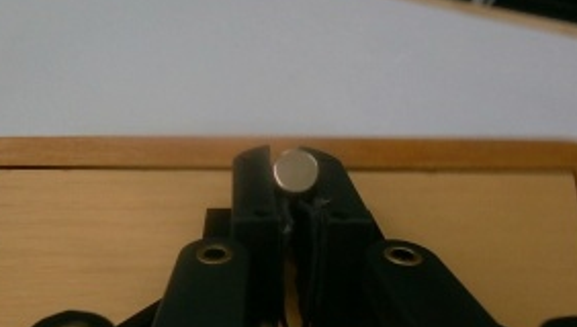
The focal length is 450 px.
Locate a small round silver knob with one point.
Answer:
[295, 168]

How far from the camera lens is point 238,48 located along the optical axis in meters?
0.306

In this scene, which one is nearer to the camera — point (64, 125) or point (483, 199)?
point (483, 199)

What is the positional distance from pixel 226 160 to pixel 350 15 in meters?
0.261

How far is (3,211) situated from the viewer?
3.77 inches

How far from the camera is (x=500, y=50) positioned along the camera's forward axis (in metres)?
0.302

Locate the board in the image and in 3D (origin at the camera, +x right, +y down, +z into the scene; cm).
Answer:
(93, 217), at (-4.4, 1.2, 9.6)

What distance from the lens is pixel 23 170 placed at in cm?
10.3

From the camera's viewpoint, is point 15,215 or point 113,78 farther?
point 113,78

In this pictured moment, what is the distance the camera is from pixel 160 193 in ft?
0.330

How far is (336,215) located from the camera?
3.03 inches

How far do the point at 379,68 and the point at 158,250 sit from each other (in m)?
0.224

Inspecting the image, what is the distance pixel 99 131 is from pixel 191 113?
0.054 metres

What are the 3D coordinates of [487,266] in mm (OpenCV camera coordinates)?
(43, 22, 101)

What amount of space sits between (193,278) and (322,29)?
287 mm

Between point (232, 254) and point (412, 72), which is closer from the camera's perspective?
point (232, 254)

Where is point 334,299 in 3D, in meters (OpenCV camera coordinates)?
(0.008, 0.023, 0.077)

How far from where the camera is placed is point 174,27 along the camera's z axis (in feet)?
1.076

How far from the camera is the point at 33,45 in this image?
1.020 feet
